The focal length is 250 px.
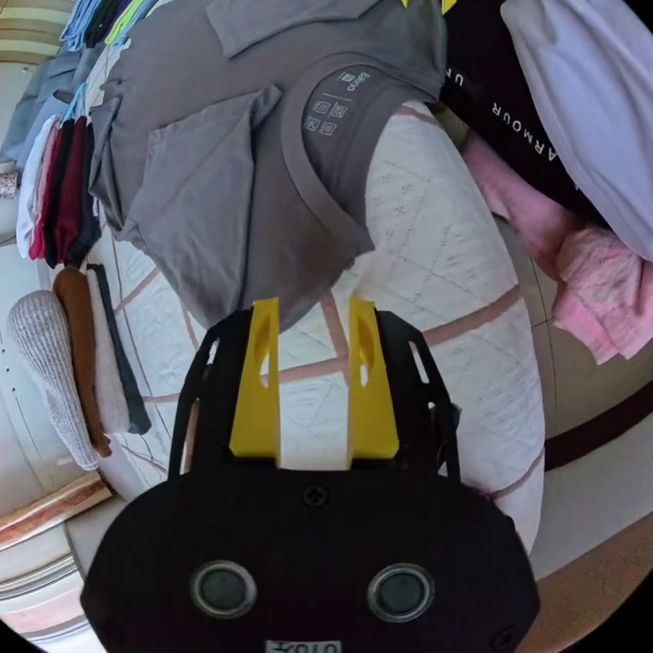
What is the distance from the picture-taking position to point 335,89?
0.513 feet

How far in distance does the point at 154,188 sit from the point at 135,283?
164 millimetres

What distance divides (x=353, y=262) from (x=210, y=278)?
0.492 ft

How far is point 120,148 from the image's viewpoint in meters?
0.28

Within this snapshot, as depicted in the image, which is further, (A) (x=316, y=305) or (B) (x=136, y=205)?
(B) (x=136, y=205)

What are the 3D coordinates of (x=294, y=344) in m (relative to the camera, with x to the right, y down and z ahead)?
(-0.029, 0.016, 0.223)

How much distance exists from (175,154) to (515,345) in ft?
1.38

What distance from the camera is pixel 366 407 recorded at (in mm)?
76

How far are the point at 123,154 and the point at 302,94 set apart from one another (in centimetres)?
38.5

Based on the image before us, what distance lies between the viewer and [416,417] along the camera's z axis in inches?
2.88

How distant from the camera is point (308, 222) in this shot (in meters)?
0.19

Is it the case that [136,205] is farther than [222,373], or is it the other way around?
[136,205]

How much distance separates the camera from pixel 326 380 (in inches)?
8.58

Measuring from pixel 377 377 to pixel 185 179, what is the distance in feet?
0.95

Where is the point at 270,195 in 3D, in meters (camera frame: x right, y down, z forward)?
(-0.047, -0.113, 0.192)

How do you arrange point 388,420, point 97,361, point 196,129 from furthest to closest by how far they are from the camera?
point 97,361
point 196,129
point 388,420

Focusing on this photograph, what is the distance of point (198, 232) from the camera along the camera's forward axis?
0.759 feet

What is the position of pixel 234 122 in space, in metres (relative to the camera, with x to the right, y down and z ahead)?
(-0.086, -0.195, 0.178)

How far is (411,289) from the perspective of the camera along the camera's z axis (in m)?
0.18

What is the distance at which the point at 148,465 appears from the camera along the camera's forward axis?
535mm

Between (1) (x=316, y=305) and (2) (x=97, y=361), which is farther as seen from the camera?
(2) (x=97, y=361)

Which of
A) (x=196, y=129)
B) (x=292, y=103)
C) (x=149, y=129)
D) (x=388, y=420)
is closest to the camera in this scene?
(x=388, y=420)
